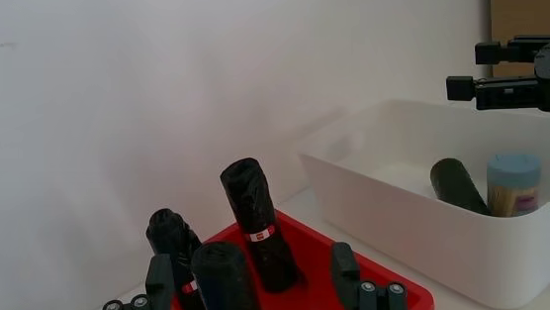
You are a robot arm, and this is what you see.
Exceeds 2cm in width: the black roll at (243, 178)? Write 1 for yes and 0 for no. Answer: 1
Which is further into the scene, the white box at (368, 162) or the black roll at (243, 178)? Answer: white box
